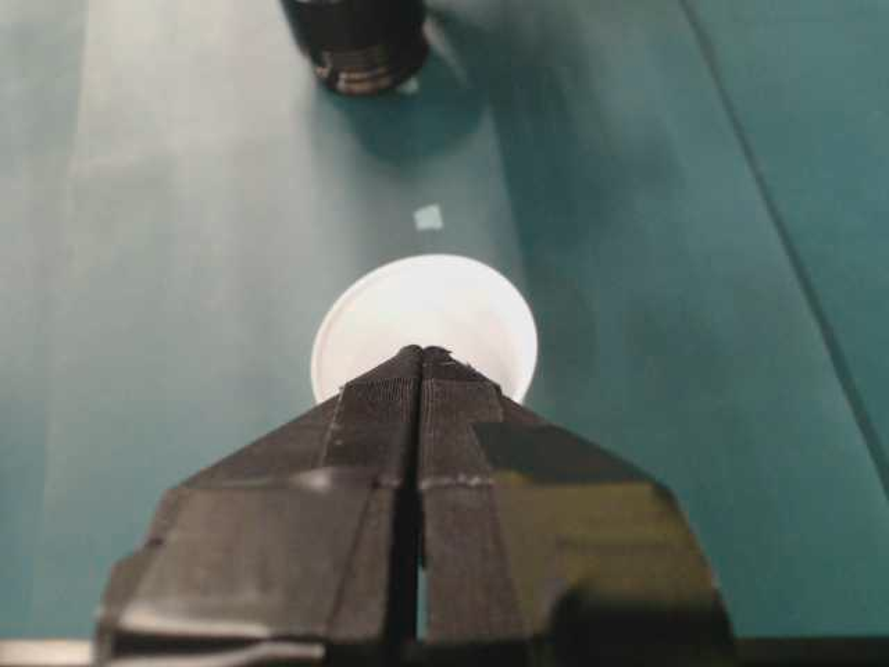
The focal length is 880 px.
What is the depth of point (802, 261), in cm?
37.6
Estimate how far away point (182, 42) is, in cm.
50.9
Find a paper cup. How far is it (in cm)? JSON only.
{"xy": [418, 298], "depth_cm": 32.9}
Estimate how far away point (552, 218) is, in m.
0.406
